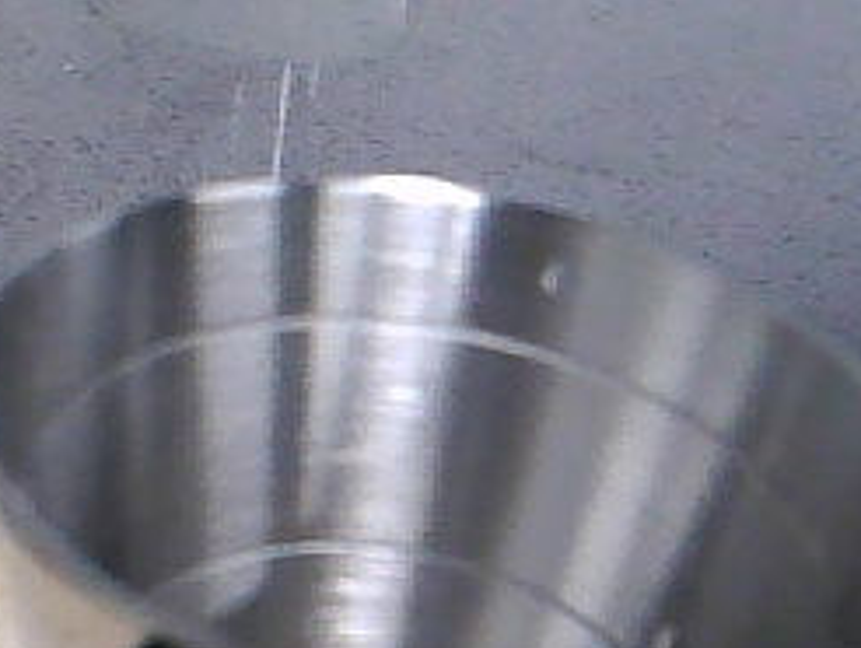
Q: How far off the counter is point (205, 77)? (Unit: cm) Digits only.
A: 0.0
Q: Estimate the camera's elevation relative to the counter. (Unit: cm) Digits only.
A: 20.7
